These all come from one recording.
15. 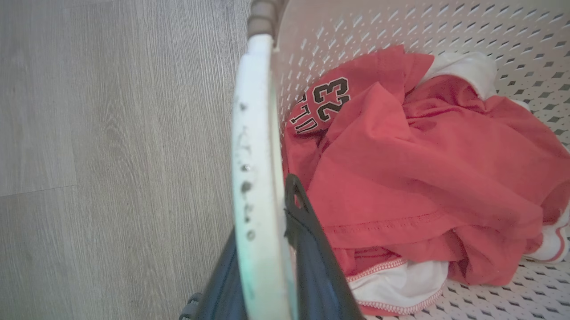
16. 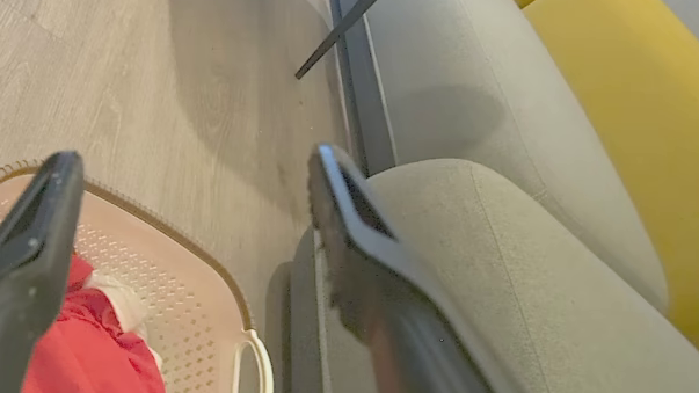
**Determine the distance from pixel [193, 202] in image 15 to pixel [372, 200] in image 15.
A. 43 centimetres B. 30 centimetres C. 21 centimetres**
B

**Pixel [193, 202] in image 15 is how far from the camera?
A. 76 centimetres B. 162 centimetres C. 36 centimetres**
C

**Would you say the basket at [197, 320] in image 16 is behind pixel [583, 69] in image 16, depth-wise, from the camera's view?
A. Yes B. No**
B

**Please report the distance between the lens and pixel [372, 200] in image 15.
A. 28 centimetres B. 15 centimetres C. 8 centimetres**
B

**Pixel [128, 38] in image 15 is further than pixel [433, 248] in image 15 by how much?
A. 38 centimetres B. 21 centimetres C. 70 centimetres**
B

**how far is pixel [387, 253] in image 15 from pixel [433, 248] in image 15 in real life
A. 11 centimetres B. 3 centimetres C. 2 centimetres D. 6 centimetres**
B

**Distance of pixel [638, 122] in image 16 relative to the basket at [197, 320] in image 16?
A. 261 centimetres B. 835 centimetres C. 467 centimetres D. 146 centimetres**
D

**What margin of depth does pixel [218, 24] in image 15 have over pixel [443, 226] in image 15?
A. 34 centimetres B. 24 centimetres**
B

